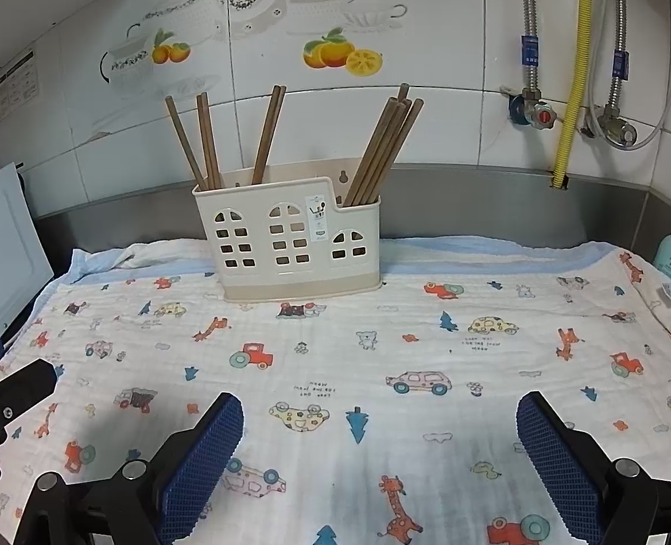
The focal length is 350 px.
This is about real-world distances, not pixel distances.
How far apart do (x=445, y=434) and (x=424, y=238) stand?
298 millimetres

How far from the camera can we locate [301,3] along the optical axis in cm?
35.7

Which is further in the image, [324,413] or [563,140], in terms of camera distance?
[563,140]

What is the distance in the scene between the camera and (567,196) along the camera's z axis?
0.43 metres

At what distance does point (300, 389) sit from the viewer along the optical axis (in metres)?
0.30

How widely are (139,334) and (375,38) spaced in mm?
464

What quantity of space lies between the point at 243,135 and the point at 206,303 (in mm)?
235

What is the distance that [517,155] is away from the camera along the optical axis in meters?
0.43

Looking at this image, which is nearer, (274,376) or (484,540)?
(484,540)

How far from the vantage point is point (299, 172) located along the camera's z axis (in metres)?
0.39

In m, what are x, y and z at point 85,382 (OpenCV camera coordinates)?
(-0.293, 0.117, 0.318)

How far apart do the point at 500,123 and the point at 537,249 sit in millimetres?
195

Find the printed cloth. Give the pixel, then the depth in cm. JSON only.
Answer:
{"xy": [436, 368], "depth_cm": 30.2}

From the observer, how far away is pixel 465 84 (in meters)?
0.39

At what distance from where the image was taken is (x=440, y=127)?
431mm

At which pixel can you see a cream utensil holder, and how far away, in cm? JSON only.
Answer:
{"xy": [290, 247], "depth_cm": 37.6}

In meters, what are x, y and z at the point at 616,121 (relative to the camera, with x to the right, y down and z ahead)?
(0.356, -0.210, 0.323)

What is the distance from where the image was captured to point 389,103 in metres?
0.25

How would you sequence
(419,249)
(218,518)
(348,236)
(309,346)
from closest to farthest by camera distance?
(218,518), (309,346), (348,236), (419,249)
